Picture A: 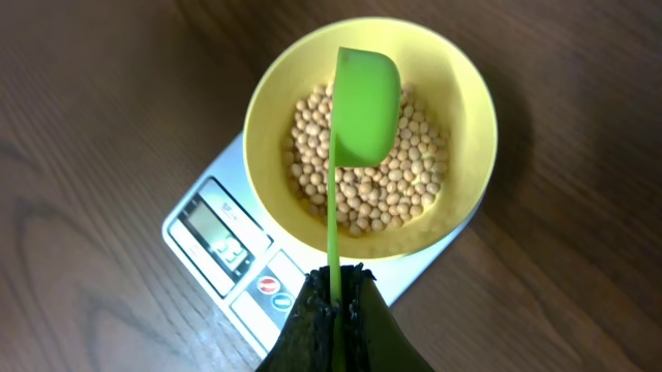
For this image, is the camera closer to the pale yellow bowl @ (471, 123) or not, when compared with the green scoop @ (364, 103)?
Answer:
Nope.
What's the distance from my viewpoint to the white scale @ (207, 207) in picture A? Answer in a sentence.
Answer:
The distance from the camera to the white scale @ (207, 207) in picture A is 23.7 cm.
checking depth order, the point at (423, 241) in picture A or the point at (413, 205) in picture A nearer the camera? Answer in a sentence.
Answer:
Of the point at (423, 241) in picture A and the point at (413, 205) in picture A, the shallower in depth is the point at (423, 241) in picture A.
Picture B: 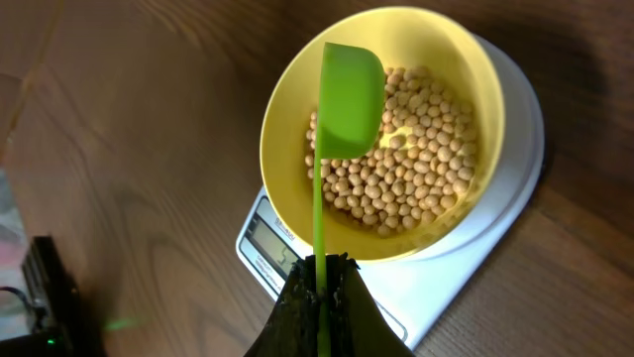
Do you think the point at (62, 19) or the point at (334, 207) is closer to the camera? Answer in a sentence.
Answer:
Depth-wise, of the point at (62, 19) and the point at (334, 207), the nearer is the point at (334, 207).
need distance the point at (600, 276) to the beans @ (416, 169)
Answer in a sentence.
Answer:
The estimated distance from the beans @ (416, 169) to the point at (600, 276) is 10.4 cm.
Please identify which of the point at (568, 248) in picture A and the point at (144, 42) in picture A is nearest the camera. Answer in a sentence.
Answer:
Out of the point at (568, 248) in picture A and the point at (144, 42) in picture A, closest to the camera is the point at (568, 248) in picture A.
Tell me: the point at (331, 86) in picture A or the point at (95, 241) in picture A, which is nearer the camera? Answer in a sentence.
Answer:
Depth-wise, of the point at (331, 86) in picture A and the point at (95, 241) in picture A, the nearer is the point at (331, 86) in picture A.
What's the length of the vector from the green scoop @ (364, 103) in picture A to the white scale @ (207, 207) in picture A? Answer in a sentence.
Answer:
The direct distance between the green scoop @ (364, 103) in picture A and the white scale @ (207, 207) in picture A works out to 15.7 cm.
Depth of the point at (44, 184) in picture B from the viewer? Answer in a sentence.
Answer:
Seen from the camera, the point at (44, 184) in picture B lies at a depth of 56.4 cm.
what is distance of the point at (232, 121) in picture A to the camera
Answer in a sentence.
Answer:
The camera is separated from the point at (232, 121) in picture A by 26.8 cm.
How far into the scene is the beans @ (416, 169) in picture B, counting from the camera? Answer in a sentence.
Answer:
The depth of the beans @ (416, 169) in picture B is 17.0 cm.
